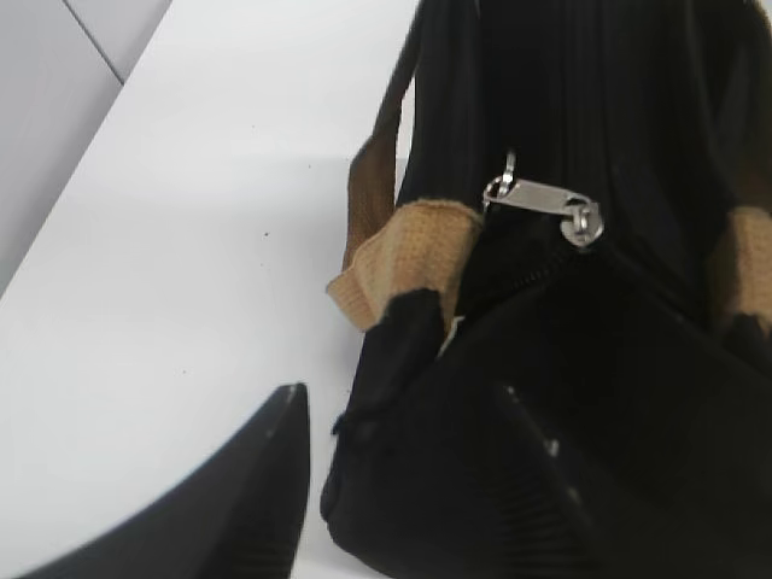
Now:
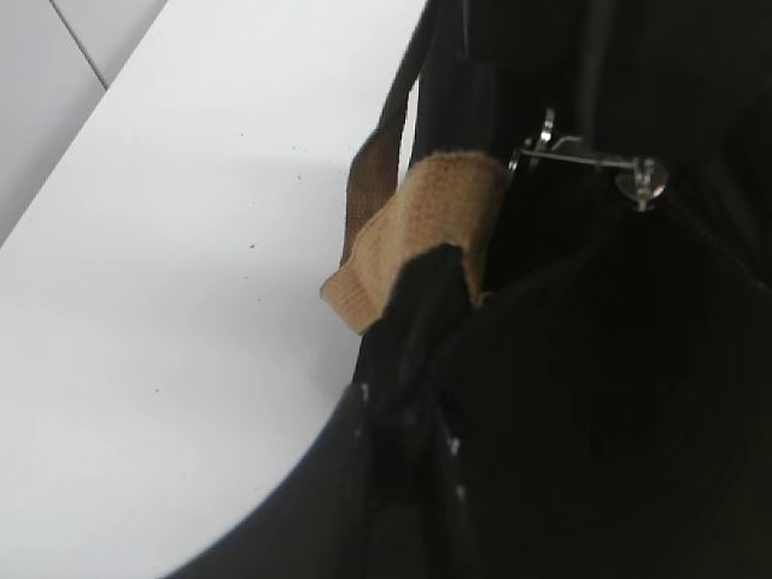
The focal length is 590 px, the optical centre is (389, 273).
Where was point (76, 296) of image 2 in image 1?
[104, 288]
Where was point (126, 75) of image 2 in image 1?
[139, 71]
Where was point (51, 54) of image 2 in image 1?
[67, 54]
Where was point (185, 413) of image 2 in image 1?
[209, 395]
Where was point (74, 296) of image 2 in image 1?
[102, 288]
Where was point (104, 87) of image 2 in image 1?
[120, 82]
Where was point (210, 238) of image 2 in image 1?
[226, 229]
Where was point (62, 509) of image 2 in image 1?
[101, 486]
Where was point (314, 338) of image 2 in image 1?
[327, 322]
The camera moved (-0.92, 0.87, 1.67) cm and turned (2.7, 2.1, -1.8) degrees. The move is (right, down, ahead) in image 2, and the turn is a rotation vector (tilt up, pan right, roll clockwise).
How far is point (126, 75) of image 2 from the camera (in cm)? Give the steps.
In image 1: (139, 71)
Lens distortion: small
Without the rotation = (139, 71) rotated by (-2.7, -2.1, 1.8) degrees = (123, 91)
Shift in y = 91 - 75 = 16 px
Pixels from centre = 91 - 273 = -182 px
Depth = (focal length × move down - pixels from centre × move ahead) / shift = (590 × 0.87 - (-182) × 1.67) / 16 = (513.3 - (-303.94)) / 16 = 817.24 / 16 = 51.1 cm
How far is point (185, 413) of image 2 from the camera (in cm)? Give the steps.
In image 1: (209, 395)
Lens distortion: small
Without the rotation = (209, 395) rotated by (-2.7, -2.1, 1.8) degrees = (179, 420)
Shift in y = 420 - 413 = 7 px, too small to triangulate
Estimated depth ≈ 33.8 cm
